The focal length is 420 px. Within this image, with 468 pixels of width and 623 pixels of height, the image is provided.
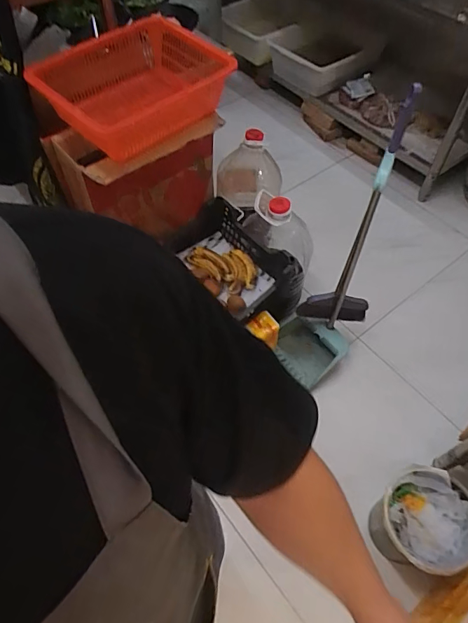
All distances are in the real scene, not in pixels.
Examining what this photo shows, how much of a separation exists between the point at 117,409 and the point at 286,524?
0.899ft

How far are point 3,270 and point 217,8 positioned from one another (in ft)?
7.555

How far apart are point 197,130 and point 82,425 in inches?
36.82

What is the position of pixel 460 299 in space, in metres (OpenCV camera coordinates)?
(0.944, -0.051, 1.768)

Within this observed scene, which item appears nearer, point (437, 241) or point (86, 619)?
point (86, 619)

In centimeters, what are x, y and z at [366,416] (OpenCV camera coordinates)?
(47.0, 37.5, 151.2)

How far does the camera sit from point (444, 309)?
5.766 feet

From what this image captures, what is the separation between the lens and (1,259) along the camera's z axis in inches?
7.25

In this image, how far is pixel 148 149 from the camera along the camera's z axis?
96.4cm

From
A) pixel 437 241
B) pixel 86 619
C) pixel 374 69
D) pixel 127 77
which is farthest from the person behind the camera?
pixel 374 69

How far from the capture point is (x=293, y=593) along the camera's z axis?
124.3 centimetres

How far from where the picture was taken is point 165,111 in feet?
3.300

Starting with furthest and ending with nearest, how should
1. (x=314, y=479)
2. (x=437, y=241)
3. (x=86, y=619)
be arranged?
(x=437, y=241) → (x=314, y=479) → (x=86, y=619)

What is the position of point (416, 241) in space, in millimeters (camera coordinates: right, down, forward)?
(831, -321, 1934)

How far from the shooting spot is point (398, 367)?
1633mm

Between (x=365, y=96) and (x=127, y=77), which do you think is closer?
(x=127, y=77)

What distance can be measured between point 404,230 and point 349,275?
755 millimetres

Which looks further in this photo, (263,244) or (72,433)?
(263,244)

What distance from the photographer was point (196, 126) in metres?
1.005

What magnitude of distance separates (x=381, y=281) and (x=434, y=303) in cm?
22.9

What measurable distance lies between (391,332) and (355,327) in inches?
6.00

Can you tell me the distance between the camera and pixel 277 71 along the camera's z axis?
2.241 m

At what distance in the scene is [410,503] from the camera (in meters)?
1.175
